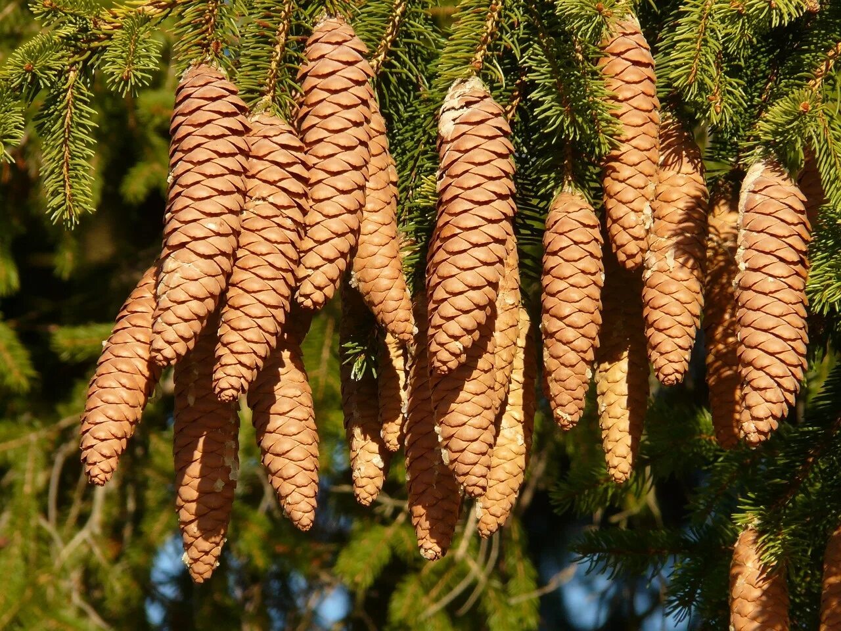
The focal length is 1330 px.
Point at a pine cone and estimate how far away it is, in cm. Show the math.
Location: (200, 209)
Edge pixels: (173, 363), (218, 72)
Span in pixels = √((218 - 173)² + (363 - 72)²) = 294 px
True span ≈ 12.5 cm
Distance from the camera = focal length · true span / span in pixels = 1330 · 12.5 / 294 = 56.5 cm
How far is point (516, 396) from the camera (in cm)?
63.4
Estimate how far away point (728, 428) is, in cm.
65.7
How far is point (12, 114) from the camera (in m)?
0.677
